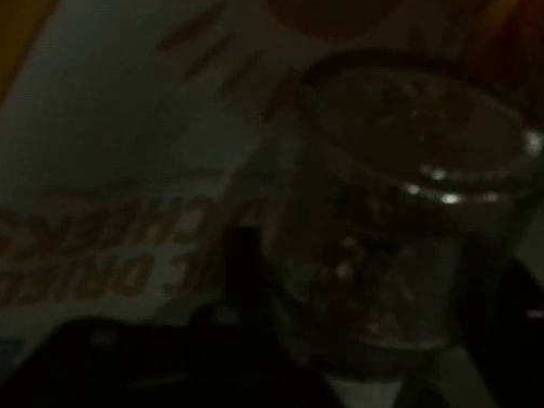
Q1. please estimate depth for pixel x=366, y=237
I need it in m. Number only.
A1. 0.14

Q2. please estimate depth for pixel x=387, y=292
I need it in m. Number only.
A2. 0.14

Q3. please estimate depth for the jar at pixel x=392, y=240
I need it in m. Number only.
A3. 0.14

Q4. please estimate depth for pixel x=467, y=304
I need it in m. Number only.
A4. 0.15

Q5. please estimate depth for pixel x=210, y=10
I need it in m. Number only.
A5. 0.14

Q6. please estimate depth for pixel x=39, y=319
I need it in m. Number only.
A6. 0.16

